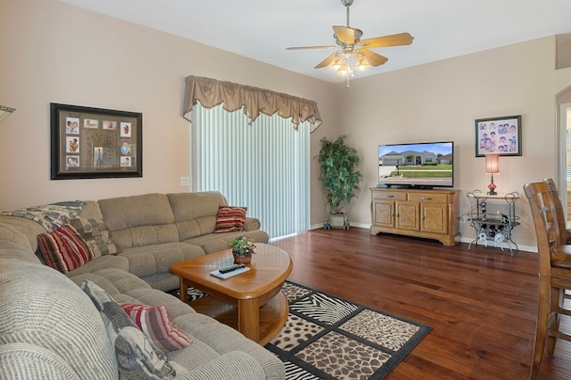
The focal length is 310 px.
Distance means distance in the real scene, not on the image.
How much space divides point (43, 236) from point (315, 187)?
4.78 m

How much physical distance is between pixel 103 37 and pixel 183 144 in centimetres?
153

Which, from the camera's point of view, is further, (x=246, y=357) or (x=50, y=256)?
(x=50, y=256)

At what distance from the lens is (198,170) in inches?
177

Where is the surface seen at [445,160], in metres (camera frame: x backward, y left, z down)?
(-5.26, -2.65, -0.49)

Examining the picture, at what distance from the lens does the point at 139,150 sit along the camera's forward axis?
395 cm

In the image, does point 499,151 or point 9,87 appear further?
point 499,151

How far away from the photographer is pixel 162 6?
3483 millimetres

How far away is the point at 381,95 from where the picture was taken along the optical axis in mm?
6192

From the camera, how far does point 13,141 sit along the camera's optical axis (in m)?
3.07

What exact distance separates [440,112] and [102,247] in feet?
17.9

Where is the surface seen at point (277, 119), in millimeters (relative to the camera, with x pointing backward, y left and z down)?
(-5675, 156, -1267)

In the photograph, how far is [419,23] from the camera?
4012 mm

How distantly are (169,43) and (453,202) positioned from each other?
4849 mm

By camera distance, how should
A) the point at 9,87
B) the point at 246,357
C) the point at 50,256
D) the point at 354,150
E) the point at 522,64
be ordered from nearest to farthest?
the point at 246,357, the point at 50,256, the point at 9,87, the point at 522,64, the point at 354,150

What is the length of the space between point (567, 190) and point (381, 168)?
2.79m

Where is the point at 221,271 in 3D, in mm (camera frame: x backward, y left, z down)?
(-2409, 492, 624)

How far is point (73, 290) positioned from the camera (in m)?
0.96

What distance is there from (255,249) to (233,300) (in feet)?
3.16

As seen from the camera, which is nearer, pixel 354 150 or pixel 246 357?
pixel 246 357

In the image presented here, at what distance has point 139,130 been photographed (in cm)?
393

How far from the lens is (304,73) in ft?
19.7

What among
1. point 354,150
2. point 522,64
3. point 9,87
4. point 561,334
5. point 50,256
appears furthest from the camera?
point 354,150
